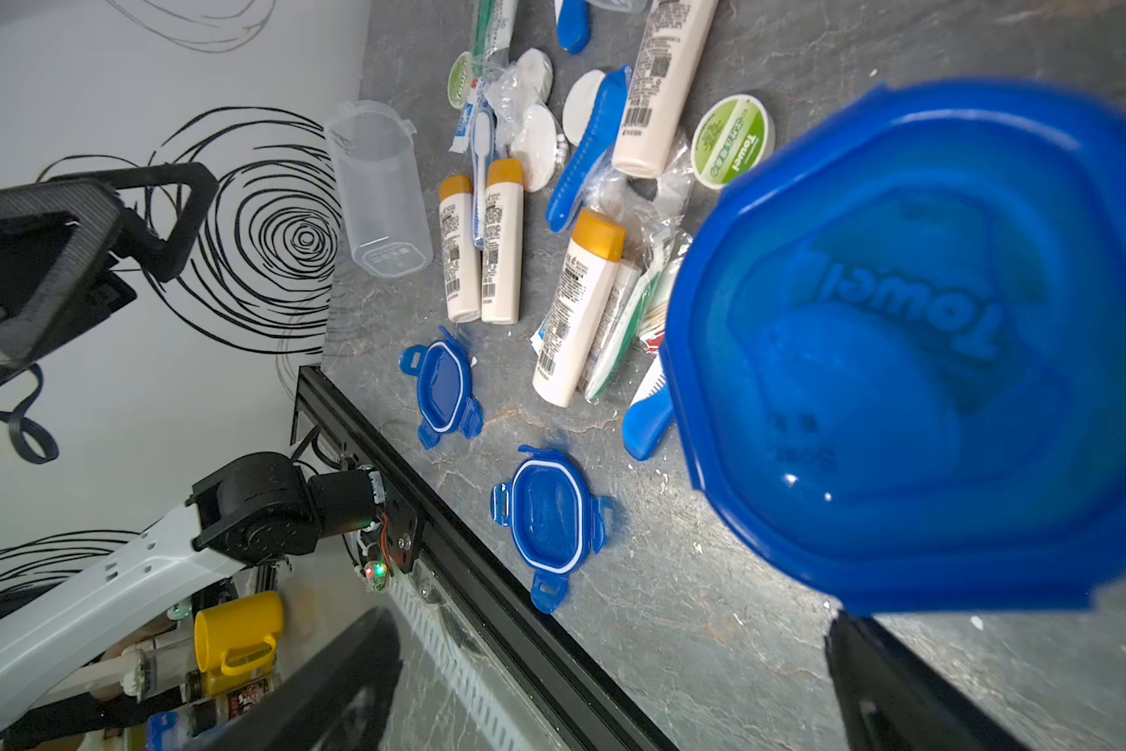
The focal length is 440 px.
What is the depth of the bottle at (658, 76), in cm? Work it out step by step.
True size ≈ 3.5 cm
Opposite edges: (634, 69), (690, 86)
Apparent size = sqrt((690 - 634)^2 + (86 - 69)^2) = 59 px
Distance = focal length * true size / apparent size = 440 * 3.5 / 59 = 26.1 cm
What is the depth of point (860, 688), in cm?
8.5
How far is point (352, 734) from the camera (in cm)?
7.9
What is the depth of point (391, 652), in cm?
9.1
